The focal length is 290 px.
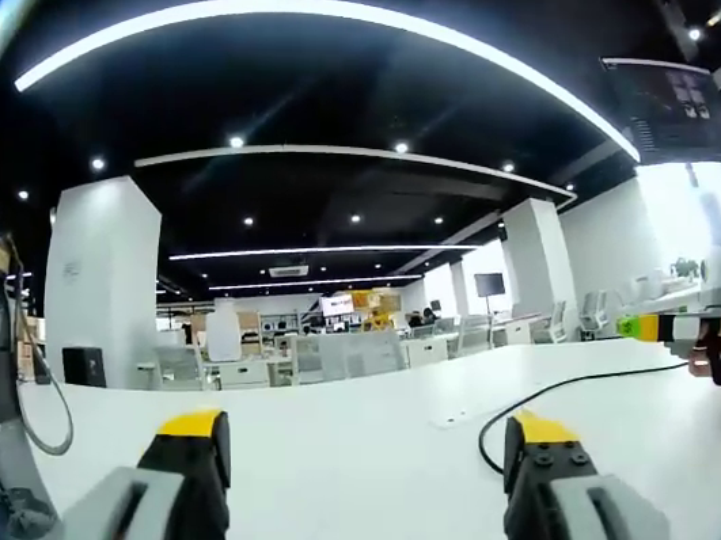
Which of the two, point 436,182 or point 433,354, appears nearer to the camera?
point 433,354

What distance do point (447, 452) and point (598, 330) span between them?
4.212m

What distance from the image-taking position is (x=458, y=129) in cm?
274.6

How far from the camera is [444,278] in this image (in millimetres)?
5753

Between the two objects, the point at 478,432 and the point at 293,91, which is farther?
the point at 293,91

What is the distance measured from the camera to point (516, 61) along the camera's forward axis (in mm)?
1388

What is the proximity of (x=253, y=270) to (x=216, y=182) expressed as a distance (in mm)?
2511

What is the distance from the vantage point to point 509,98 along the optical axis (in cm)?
220.6

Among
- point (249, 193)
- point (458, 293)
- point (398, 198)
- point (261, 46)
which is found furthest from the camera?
point (458, 293)

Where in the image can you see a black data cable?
(547,388)

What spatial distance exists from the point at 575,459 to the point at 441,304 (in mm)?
5894

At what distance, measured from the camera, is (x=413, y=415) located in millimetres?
464

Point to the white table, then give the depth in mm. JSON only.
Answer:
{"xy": [353, 482], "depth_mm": 252}

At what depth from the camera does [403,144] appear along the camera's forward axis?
2.557 metres

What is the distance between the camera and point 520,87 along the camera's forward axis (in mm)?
2042

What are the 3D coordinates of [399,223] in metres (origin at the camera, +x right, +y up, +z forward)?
(0.673, 0.802, 4.844)

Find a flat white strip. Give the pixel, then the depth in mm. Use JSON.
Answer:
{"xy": [448, 421], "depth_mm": 404}

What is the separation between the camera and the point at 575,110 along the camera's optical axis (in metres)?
1.797

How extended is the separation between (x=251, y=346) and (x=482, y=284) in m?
3.165

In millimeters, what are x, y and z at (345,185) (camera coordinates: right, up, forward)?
(-193, 1104, 3628)
